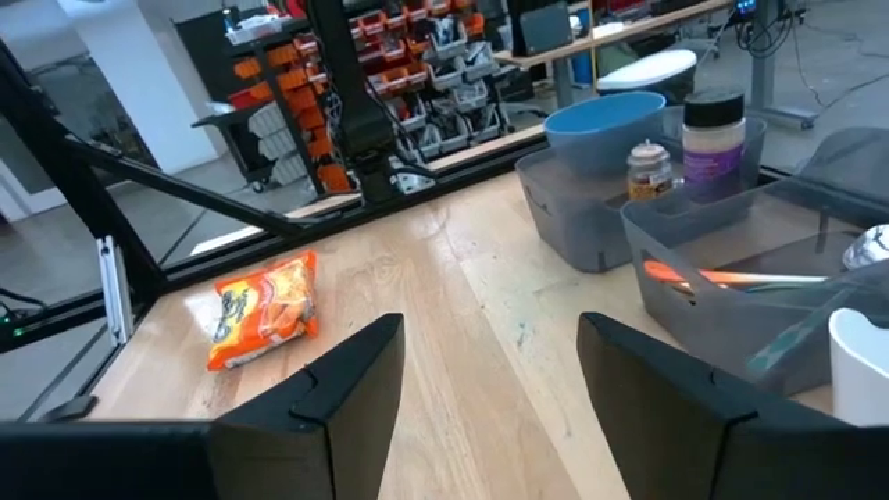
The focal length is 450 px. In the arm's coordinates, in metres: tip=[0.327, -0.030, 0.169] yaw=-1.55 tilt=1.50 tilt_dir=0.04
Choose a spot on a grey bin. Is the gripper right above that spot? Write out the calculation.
Grey bin: pixel (779, 229)
Where the gripper would land: below the image
Offset right in the image ~ 0.237 m
Offset up in the image ~ 0.260 m
Image right, in the arm's axes = (cos(yaw), sin(yaw)) = (cos(-1.55), sin(-1.55)) = (0.021, -1.000)
Image up, in the arm's axes = (-sin(yaw), cos(yaw)) = (1.000, 0.021)
Move = offset right * image right + offset up * image up = 0.237 * (0.021, -1.000) + 0.260 * (1.000, 0.021) = (0.265, -0.232) m
New position = tip + move = (0.327, -0.030) + (0.265, -0.232) = (0.592, -0.262) m
Length of the move = sqrt(0.265**2 + (-0.232)**2) = 0.352 m
Lined up (within 0.02 m)? 0.352 >= 0.02, so no
